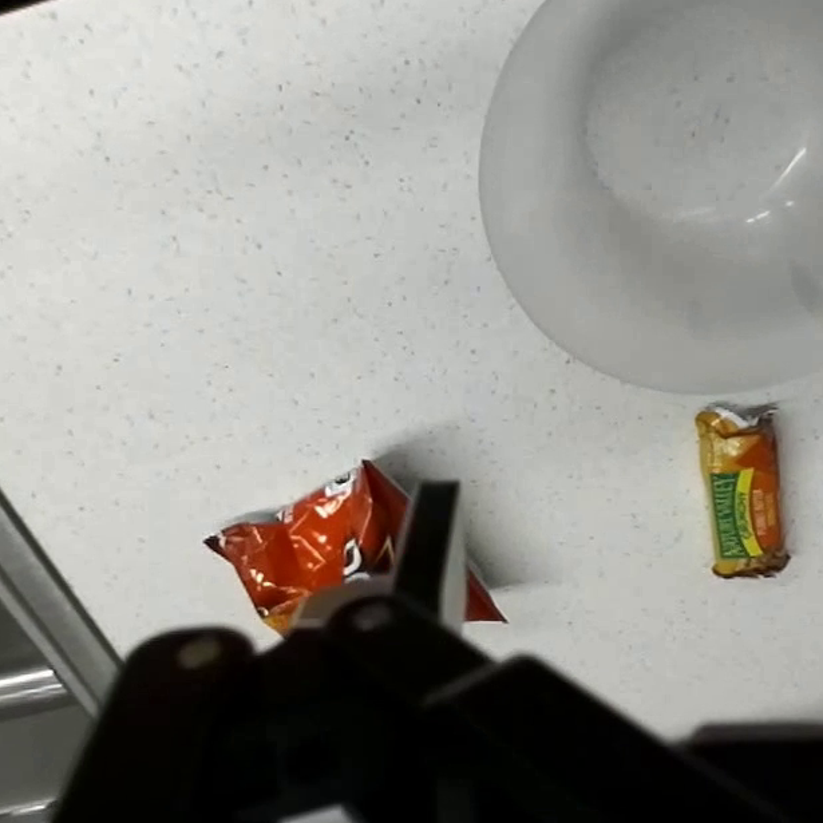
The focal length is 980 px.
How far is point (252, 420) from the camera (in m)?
0.538
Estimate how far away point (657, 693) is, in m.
0.660
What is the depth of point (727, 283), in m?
0.466
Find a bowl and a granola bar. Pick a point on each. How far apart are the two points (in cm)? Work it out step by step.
Bowl: pixel (734, 321), depth ~ 45.6 cm
Granola bar: pixel (744, 497), depth ~ 54.5 cm
Gap across the image ~ 9.2 cm
Depth gap = 54.5 - 45.6 = 8.9 cm
Distance = sqrt(gap across the image**2 + depth gap**2) = sqrt(9.2**2 + 8.9**2) = 12.8 cm
